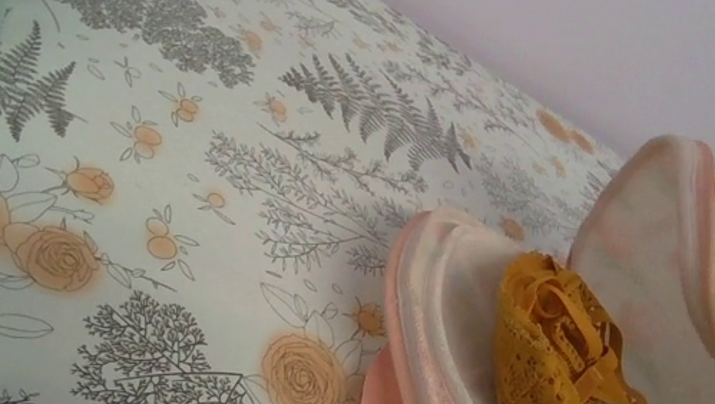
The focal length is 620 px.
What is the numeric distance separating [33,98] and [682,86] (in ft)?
1.93

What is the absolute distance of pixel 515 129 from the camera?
0.54 meters

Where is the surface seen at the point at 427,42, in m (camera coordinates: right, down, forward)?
(0.058, -0.137, 0.550)

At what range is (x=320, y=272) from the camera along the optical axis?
0.29 meters

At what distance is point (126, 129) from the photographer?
26.6cm

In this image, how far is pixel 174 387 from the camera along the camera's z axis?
0.676 feet

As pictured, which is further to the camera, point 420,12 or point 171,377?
point 420,12

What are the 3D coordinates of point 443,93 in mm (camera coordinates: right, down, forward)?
(64, -84, 500)

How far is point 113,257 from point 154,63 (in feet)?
0.41

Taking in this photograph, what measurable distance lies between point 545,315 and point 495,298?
0.03 meters

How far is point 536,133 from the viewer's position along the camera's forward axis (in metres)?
0.57

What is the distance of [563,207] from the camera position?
0.50 m

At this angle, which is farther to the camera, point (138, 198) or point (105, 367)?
point (138, 198)

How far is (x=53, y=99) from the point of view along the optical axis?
251 mm

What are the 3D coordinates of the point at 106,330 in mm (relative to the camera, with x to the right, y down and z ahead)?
(-86, 44, 202)

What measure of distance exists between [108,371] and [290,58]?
25.1 cm

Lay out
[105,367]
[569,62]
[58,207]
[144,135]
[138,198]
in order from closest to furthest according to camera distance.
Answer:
[105,367], [58,207], [138,198], [144,135], [569,62]

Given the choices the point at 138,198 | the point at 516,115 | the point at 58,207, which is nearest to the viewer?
the point at 58,207

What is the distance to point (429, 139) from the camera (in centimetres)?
44.0

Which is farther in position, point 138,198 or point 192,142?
point 192,142

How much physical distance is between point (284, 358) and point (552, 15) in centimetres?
44.6

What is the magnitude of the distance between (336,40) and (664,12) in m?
0.31

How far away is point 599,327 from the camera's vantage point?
1.005 ft
